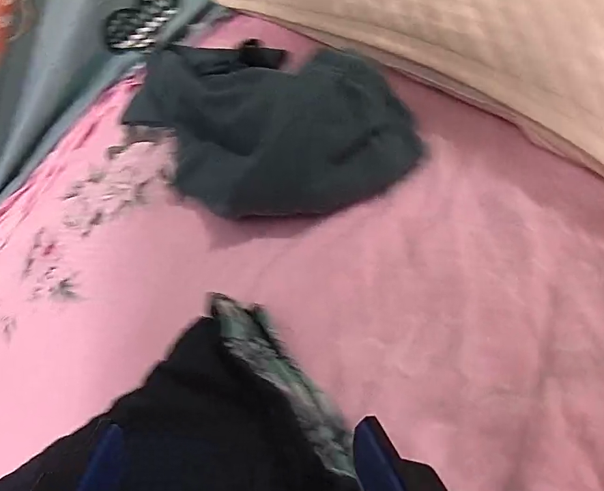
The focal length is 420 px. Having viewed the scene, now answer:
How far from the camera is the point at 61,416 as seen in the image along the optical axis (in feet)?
0.870

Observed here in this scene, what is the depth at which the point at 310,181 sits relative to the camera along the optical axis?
24.7cm

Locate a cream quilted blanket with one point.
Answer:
(555,44)

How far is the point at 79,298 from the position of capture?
1.110ft

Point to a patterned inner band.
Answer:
(295, 385)

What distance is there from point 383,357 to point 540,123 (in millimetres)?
161

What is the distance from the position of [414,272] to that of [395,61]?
19.8 centimetres

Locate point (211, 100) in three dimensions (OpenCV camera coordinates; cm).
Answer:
(-7.3, -12.6, 33.7)

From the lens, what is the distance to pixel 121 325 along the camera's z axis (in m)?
0.291

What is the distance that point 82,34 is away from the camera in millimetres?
493

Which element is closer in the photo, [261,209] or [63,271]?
[261,209]

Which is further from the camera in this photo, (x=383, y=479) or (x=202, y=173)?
(x=202, y=173)

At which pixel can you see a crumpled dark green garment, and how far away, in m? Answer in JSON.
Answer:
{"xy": [282, 132], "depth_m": 0.249}

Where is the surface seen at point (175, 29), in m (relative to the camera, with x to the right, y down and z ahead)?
(-0.169, -0.323, 0.538)

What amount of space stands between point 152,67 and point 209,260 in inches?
11.30

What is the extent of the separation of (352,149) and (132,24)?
0.488m

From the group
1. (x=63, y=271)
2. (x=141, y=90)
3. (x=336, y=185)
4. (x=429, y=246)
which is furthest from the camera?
(x=141, y=90)

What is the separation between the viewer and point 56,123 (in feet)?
1.761

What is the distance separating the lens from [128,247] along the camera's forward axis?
34.4cm

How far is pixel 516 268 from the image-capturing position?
0.615 feet
